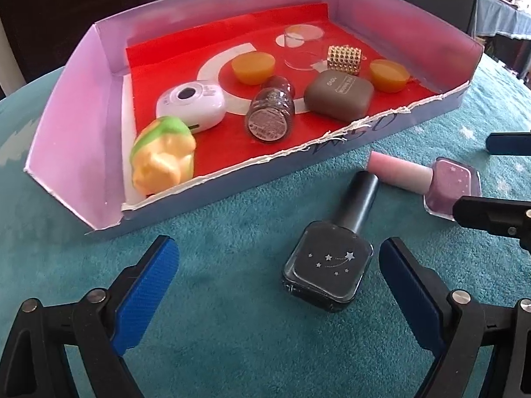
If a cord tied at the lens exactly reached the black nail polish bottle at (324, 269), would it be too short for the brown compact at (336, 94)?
yes
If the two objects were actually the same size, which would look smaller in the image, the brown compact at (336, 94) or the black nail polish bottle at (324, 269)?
the brown compact
